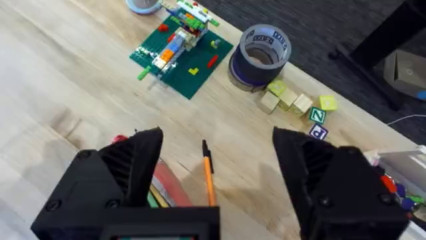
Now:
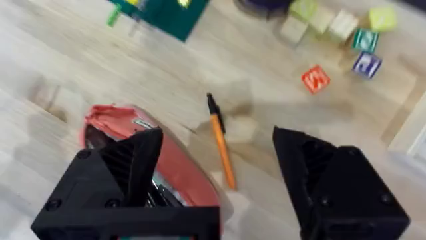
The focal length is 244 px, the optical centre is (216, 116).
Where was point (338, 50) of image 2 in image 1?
[299, 120]
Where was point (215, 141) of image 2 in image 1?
[204, 178]
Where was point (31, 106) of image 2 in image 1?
[52, 133]
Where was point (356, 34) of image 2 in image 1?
[311, 110]
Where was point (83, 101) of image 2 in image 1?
[99, 134]
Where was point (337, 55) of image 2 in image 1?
[298, 123]
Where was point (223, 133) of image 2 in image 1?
[212, 172]
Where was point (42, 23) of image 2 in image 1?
[79, 70]
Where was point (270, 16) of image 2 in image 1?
[254, 90]
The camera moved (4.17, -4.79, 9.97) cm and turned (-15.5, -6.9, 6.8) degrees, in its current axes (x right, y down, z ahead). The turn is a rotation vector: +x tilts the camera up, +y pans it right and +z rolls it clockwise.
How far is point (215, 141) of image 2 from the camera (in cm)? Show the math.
Match in image 1: (204, 178)
Lens distortion: small
Corrected for the turn = (204, 178) rotated by (15.5, 6.9, -6.8) degrees = (237, 110)
Disparity in y = 110 - 141 = -31 px
Pixels from centre = 110 - 116 = -6 px
Depth = (focal length * move down - pixels from centre * move ahead) / disparity = (244 * (-4.79) - (-6) * 9.97) / (-31) = (-1168.76 - (-59.82)) / (-31) = -1108.94 / (-31) = 35.8 cm
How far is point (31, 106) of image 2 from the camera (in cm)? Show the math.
Match in image 1: (52, 133)
Lens distortion: small
Corrected for the turn = (52, 133) rotated by (15.5, 6.9, -6.8) degrees = (90, 84)
Disparity in x = 90 - 31 = 59 px
Pixels from centre = 90 - 216 = -126 px
Depth = (focal length * move right - pixels from centre * move ahead) / disparity = (244 * 4.17 - (-126) * 9.97) / 59 = (1017.48 - (-1256.22)) / 59 = 2273.7 / 59 = 38.5 cm
